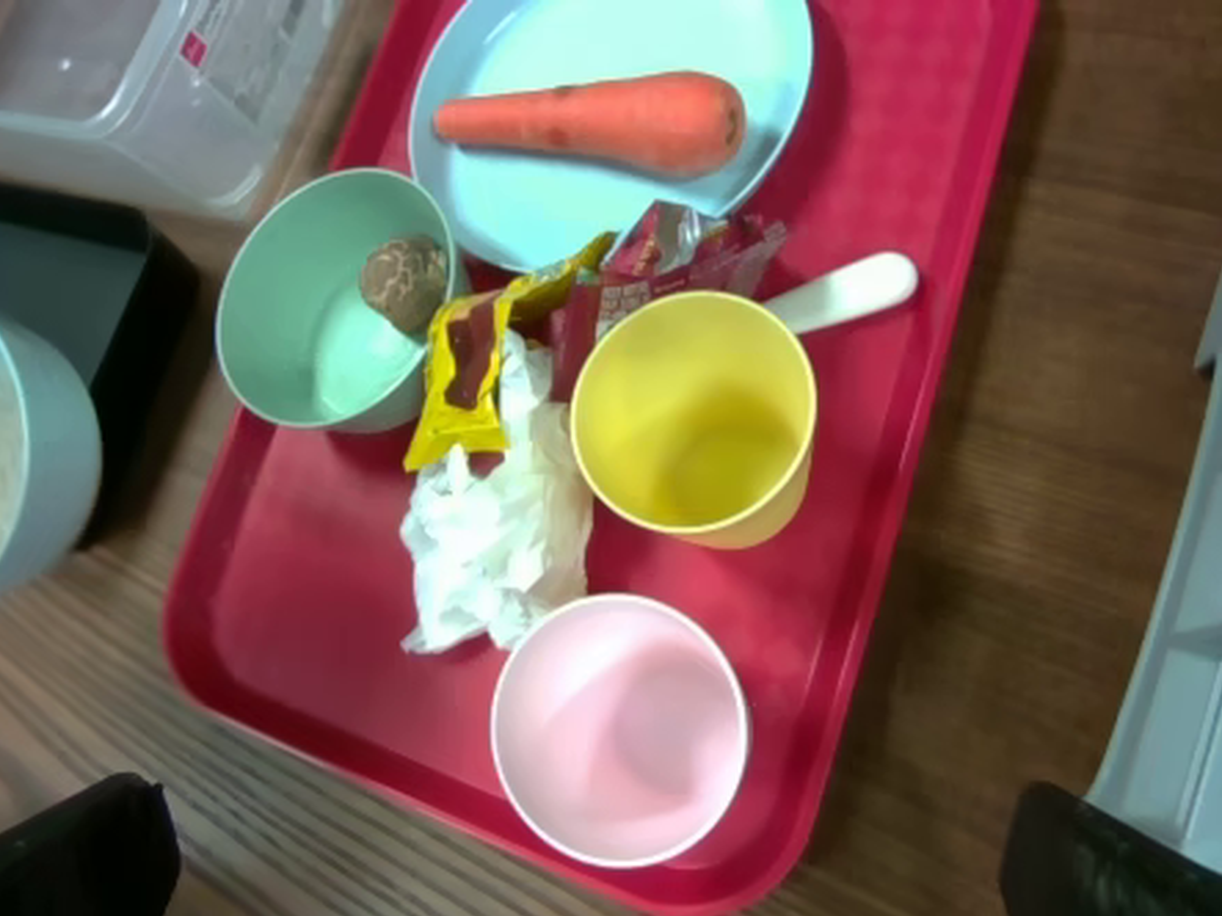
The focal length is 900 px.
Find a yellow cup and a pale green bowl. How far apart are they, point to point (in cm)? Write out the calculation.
Yellow cup: at (693, 390), depth: about 31.9 cm
Pale green bowl: at (321, 368), depth: about 42.9 cm
Difference in the image plane: about 16.6 cm
Depth difference = 42.9 - 31.9 = 11.0 cm
Total distance = sqrt(difference in the image plane^2 + depth difference^2) = sqrt(16.6^2 + 11.0^2) = 19.9 cm
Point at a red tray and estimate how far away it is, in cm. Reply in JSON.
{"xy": [291, 608], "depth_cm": 40.3}
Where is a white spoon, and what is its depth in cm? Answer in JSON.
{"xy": [873, 285], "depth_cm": 33.8}
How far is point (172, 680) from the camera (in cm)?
41.9
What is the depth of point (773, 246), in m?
0.317
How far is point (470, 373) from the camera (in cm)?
31.8
